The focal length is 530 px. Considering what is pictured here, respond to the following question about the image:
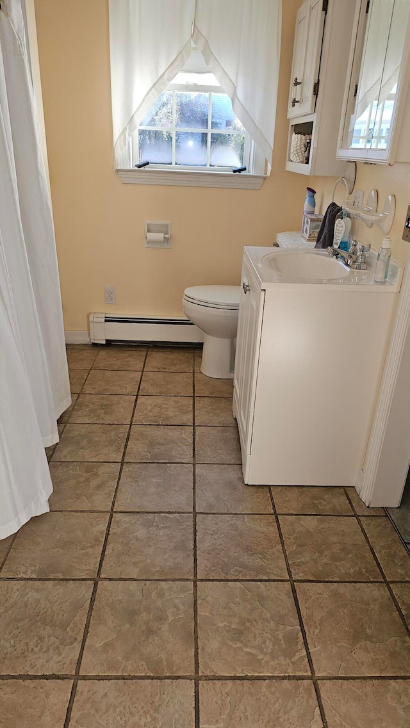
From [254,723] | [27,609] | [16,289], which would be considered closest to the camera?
[254,723]

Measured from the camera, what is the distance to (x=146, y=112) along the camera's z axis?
9.66 ft

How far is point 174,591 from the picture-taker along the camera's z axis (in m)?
1.61

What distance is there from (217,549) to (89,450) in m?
0.80

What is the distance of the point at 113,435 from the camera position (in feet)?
7.99

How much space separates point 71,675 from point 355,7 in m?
2.54

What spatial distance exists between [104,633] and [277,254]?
1.56 m

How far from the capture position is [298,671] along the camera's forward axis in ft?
4.53

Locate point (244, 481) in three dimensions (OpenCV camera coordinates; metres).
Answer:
(0.16, 0.48, 2.14)

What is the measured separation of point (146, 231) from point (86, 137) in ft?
2.04

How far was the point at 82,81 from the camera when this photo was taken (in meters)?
2.94

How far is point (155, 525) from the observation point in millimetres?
1889

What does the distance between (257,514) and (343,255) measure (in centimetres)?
109

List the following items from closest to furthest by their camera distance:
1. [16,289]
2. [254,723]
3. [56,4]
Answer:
1. [254,723]
2. [16,289]
3. [56,4]

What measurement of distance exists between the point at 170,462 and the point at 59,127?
206 cm

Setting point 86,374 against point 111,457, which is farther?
point 86,374

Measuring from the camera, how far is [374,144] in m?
1.84

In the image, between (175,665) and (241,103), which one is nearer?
(175,665)

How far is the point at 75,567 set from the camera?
5.53 feet

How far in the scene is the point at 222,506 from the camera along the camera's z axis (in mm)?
1996

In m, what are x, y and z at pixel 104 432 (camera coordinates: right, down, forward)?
(-0.47, 0.32, 2.46)

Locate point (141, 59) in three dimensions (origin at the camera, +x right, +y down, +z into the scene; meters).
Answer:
(-0.34, -1.65, 2.84)

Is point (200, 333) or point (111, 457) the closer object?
point (111, 457)
